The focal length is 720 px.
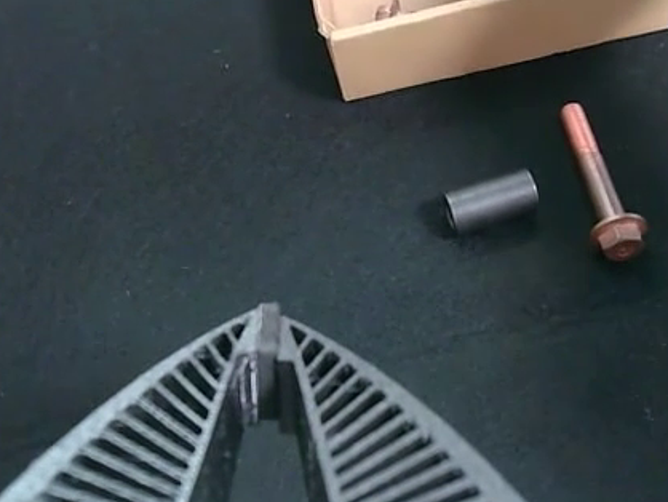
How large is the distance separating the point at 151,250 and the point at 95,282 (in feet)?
0.09

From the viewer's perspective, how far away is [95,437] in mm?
95

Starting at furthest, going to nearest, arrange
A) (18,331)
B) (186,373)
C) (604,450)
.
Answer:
(18,331) → (604,450) → (186,373)

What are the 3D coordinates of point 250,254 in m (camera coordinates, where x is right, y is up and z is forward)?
(-0.037, -0.002, 0.315)

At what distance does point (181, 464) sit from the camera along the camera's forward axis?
9.7 cm

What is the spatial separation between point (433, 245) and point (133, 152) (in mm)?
165

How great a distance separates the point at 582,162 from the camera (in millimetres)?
289

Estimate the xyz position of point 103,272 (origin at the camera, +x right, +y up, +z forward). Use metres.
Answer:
(-0.105, -0.010, 0.329)

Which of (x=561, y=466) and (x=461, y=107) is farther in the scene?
(x=461, y=107)

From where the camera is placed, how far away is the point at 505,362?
0.26 metres

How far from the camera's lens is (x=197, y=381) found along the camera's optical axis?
0.11 metres

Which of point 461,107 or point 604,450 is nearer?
point 604,450

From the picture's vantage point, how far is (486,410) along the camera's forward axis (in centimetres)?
25.4

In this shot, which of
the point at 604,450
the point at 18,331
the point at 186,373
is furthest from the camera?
the point at 18,331

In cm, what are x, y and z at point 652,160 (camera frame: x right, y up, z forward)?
(12.8, 3.6, 29.1)

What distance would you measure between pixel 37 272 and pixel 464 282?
0.20 m

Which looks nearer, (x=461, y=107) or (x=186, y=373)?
(x=186, y=373)

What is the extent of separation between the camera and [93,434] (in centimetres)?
9.5

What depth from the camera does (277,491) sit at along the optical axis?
0.26 metres

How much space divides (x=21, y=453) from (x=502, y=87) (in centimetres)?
25.7

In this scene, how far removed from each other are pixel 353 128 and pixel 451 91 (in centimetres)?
4.8

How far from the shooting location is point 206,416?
4.23 inches

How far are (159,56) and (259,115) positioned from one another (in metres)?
0.08
